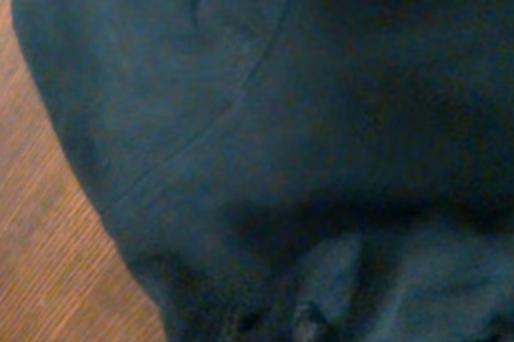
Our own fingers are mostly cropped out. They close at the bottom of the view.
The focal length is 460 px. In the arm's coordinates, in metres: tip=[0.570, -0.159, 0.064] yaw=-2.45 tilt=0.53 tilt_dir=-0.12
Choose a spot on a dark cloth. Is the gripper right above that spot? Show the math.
Dark cloth: at (386, 99)
Where the gripper would land: (336, 254)
Gap right in the picture ≈ 0.014 m
Gap up in the picture ≈ 0.050 m
Picture right, in the arm's axes = (cos(yaw), sin(yaw)) = (cos(-2.45), sin(-2.45)) = (-0.770, -0.638)
Picture up, in the arm's axes = (-sin(yaw), cos(yaw)) = (0.638, -0.770)
Move = gap right * picture right + gap up * picture up = 0.014 * (-0.770, -0.638) + 0.050 * (0.638, -0.770) = (0.021, -0.047) m
Goal = tip + move = (0.570, -0.159) + (0.021, -0.047) = (0.591, -0.206) m
Length of the move = sqrt(0.021^2 + (-0.047)^2) = 0.051 m
Lined up (within 0.02 m)? 0.051 >= 0.02, so no
